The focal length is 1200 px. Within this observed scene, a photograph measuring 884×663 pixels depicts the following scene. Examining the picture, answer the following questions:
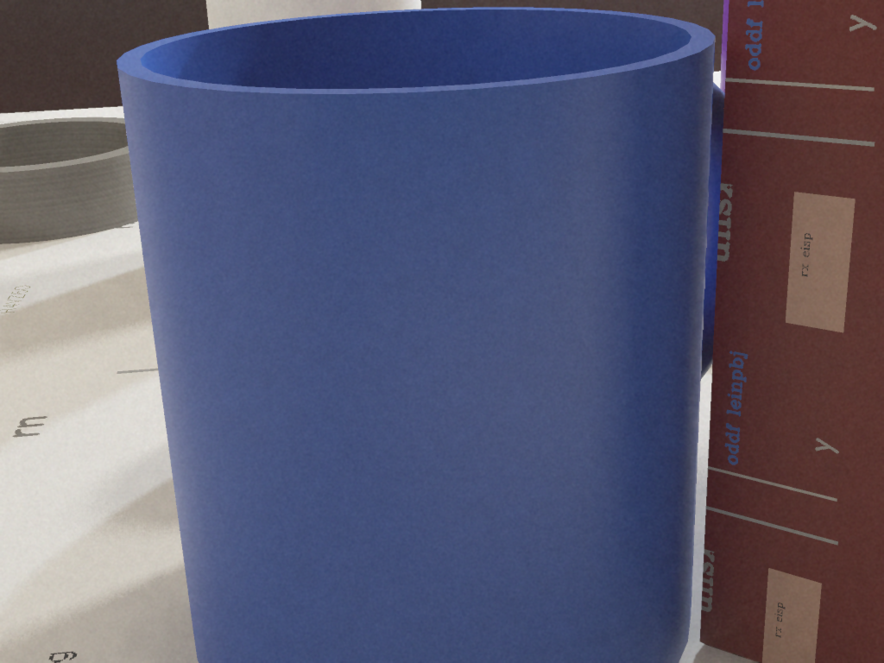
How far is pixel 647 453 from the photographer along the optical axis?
15.5 centimetres

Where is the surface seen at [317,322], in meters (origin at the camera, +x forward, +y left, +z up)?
(0.138, 0.014, 0.001)

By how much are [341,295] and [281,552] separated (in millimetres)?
37

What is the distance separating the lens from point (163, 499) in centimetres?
23.0

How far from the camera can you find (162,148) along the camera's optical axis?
0.466ft

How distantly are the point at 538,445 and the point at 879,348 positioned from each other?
0.04m

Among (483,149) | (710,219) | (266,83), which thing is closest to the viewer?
(483,149)

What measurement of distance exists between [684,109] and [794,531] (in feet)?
0.20

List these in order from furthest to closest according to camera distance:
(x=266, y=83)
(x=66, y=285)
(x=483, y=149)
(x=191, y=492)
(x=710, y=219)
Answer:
(x=66, y=285) > (x=710, y=219) > (x=266, y=83) > (x=191, y=492) > (x=483, y=149)

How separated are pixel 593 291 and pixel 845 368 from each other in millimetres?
38

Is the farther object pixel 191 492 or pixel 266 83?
pixel 266 83

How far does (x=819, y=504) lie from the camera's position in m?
0.16

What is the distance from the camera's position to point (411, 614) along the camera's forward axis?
0.15m

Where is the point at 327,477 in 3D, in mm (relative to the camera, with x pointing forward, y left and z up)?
(145, 14, -18)

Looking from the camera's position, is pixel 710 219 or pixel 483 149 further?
pixel 710 219

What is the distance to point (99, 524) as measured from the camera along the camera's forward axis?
222 mm

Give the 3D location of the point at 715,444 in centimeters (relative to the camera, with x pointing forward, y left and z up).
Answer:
(16.8, -3.8, -1.6)

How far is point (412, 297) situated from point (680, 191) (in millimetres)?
37

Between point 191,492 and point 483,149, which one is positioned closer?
point 483,149

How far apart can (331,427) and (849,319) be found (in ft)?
0.22

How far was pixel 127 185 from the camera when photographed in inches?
16.18

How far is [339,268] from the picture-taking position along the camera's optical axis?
13.4 cm

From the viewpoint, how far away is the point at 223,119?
13.3cm
